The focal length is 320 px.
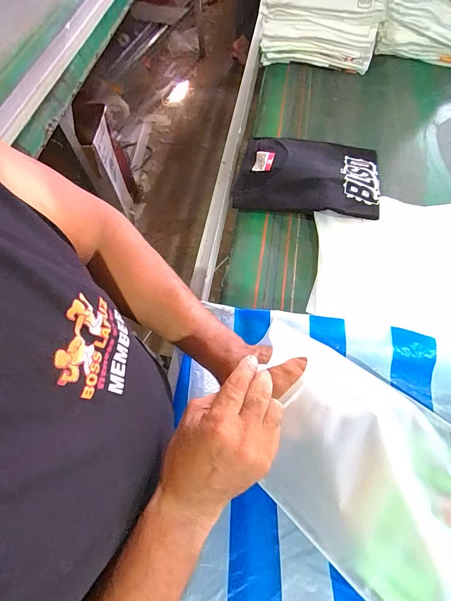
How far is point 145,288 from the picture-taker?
1.296 feet

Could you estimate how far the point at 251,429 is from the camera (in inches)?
10.98

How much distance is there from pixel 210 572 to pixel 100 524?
0.22 m

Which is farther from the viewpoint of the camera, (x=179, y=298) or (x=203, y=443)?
(x=179, y=298)

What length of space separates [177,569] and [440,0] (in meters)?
1.19

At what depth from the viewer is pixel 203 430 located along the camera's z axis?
27.4 cm

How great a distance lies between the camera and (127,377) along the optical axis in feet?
0.99

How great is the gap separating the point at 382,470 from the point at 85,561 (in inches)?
11.66

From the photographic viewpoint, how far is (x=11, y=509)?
0.18m

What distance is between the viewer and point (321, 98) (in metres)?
0.79

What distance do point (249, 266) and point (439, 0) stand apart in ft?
2.75

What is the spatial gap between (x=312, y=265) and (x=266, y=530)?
1.327 feet

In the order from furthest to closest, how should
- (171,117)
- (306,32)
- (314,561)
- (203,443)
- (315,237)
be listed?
1. (171,117)
2. (306,32)
3. (315,237)
4. (314,561)
5. (203,443)

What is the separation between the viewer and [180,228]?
1.71m

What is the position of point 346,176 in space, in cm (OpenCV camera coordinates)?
(24.2, -24.6, 60.3)

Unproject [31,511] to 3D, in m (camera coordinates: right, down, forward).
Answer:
(-0.103, 0.113, 0.188)

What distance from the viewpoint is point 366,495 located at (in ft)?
1.15

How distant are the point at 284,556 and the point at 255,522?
0.151 feet

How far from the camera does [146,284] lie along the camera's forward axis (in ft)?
1.30

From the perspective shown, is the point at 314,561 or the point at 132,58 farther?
the point at 132,58

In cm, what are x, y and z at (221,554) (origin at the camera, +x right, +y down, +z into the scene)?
(-0.2, 29.1, 39.0)

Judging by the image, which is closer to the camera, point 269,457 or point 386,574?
point 269,457

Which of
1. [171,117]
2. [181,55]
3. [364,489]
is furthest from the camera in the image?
[181,55]
